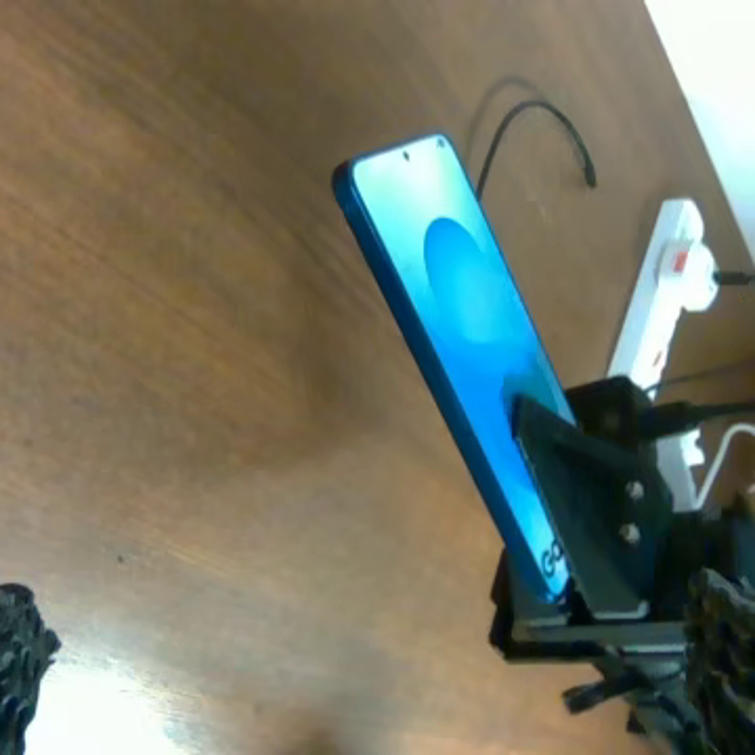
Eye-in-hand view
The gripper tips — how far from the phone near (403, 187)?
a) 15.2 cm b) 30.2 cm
a) 15.2 cm
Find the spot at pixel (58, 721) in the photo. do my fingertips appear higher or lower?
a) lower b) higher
b) higher
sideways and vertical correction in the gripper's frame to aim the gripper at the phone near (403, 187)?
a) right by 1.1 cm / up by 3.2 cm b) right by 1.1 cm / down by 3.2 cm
a) right by 1.1 cm / up by 3.2 cm
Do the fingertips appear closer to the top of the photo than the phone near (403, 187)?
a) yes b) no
b) no
